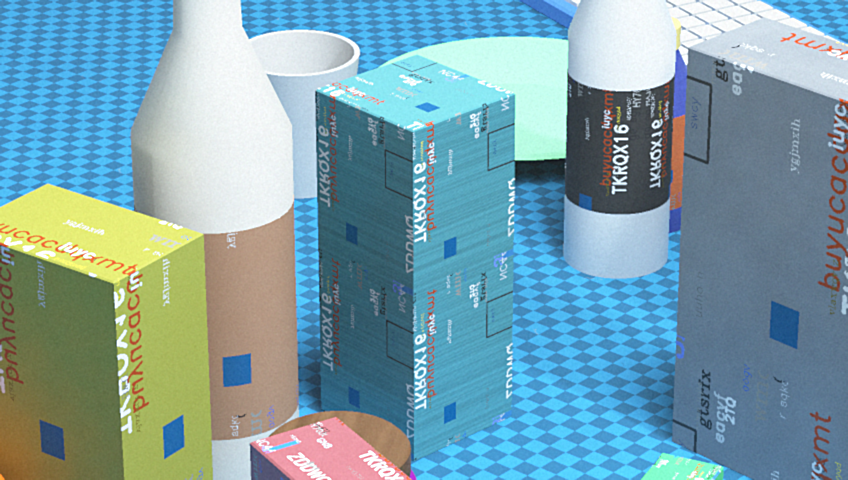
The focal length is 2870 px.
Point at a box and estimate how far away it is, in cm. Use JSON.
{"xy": [416, 249], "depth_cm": 138.9}
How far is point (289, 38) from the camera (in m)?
1.744
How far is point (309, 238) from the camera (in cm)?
167.5
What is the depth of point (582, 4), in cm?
158.1
